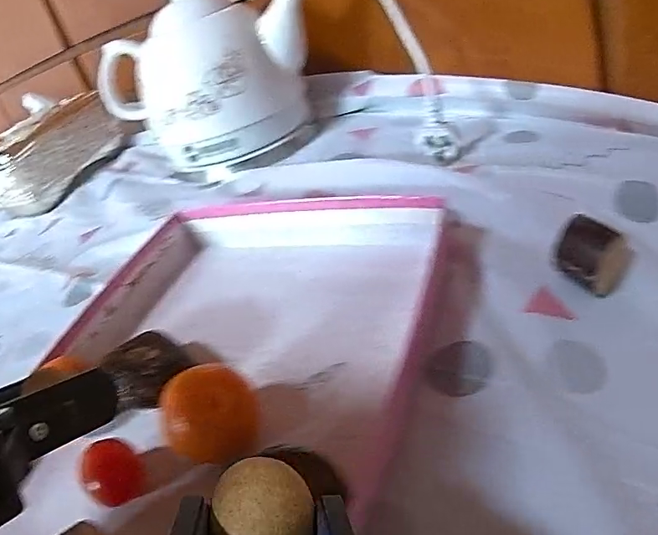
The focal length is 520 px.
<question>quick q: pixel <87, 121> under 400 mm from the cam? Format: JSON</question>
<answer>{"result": false}</answer>
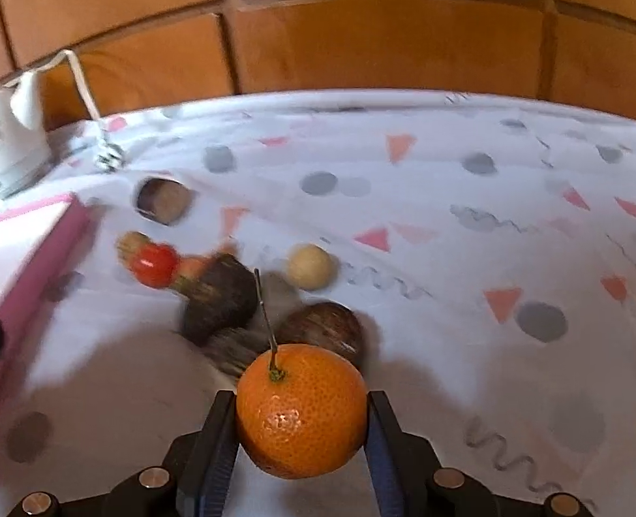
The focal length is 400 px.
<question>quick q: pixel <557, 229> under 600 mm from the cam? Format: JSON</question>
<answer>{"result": true}</answer>
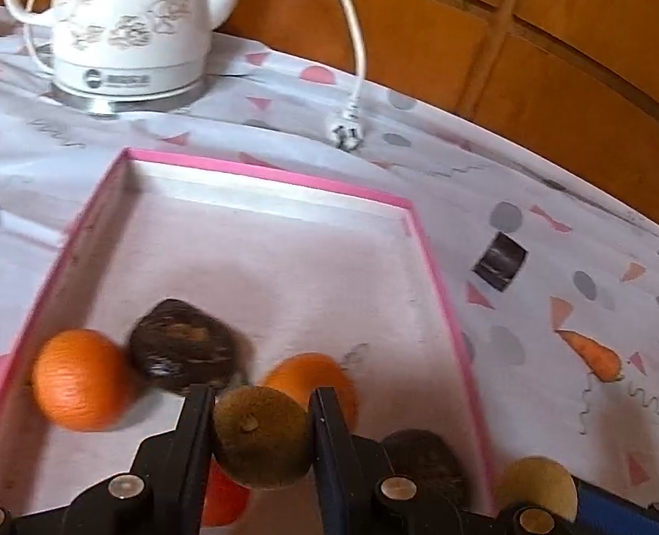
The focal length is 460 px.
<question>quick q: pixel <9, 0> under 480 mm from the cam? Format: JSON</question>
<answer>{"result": true}</answer>
